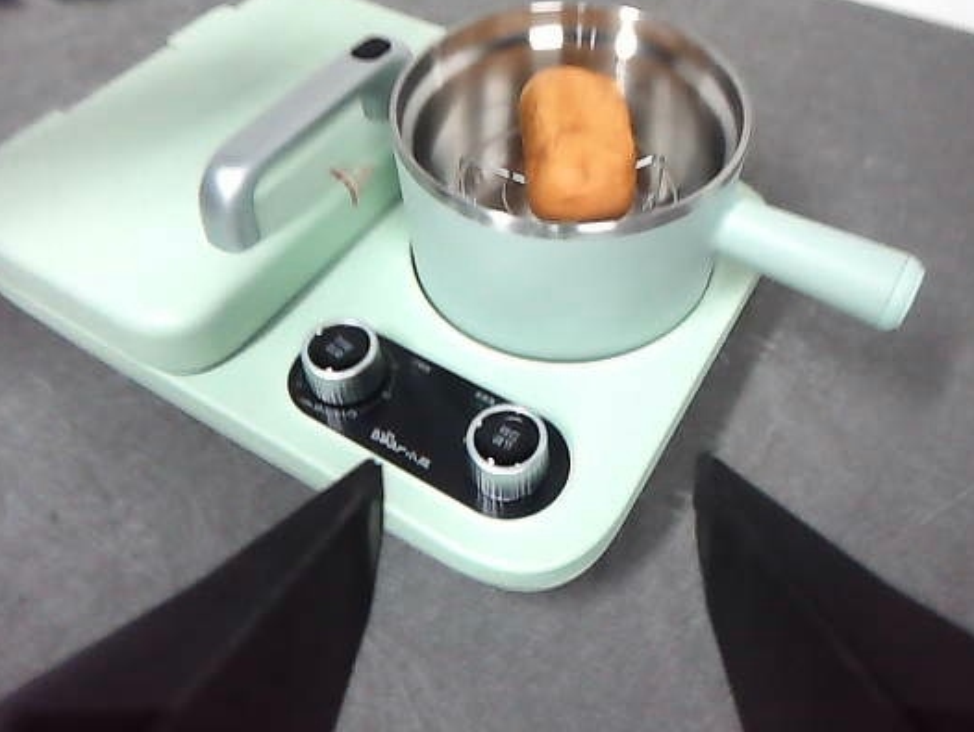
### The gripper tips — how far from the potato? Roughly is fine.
approx 25 cm

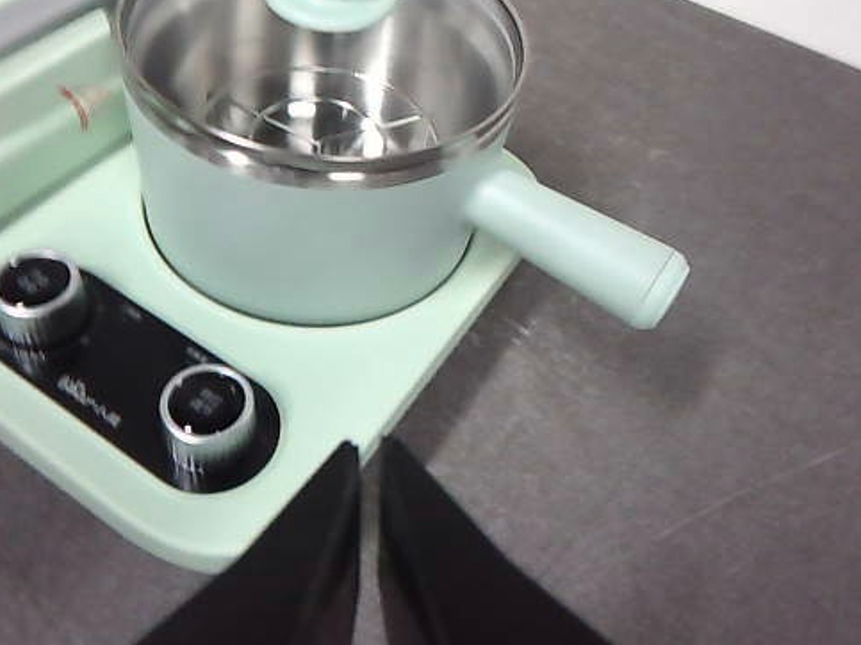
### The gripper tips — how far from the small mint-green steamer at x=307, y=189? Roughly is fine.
approx 16 cm

